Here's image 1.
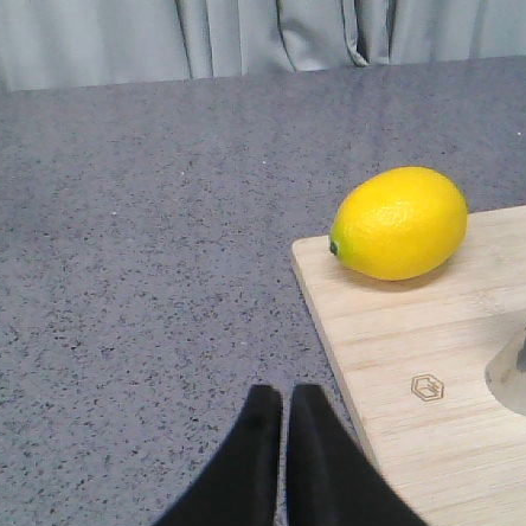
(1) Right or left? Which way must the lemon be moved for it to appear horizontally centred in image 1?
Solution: left
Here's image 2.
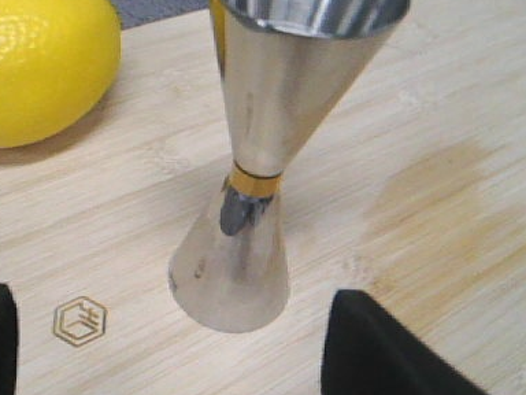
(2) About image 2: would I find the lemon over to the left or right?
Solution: left
